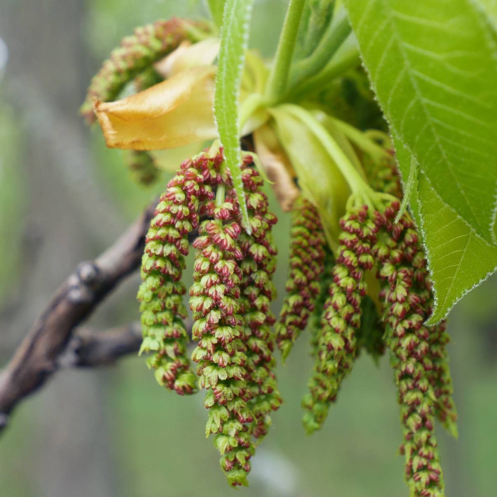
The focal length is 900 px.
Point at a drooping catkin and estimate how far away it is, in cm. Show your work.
Location: (437, 332)
Endpoints: (380, 136), (456, 436)
Apparent size = √((456 - 380)² + (436 - 136)²) = 309 px
Physical size ≈ 5.1 cm
Depth = focal length · physical size / apparent size = 900 · 5.1 / 309 = 14.9 cm
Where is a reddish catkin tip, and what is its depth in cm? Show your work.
Location: (301, 272)
Endpoints: (283, 359), (311, 203)
Apparent size = √((311 - 283)² + (359 - 203)²) = 158 px
Physical size ≈ 2.6 cm
Depth = focal length · physical size / apparent size = 900 · 2.6 / 158 = 14.8 cm
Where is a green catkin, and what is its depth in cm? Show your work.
Location: (220, 319)
Endpoints: (208, 153), (233, 485)
Apparent size = √((233 - 208)² + (485 - 153)²) = 333 px
Physical size ≈ 4.8 cm
Depth = focal length · physical size / apparent size = 900 · 4.8 / 333 = 13.0 cm
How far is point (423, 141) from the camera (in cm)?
11.4
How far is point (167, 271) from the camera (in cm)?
13.4
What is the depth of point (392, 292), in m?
0.140
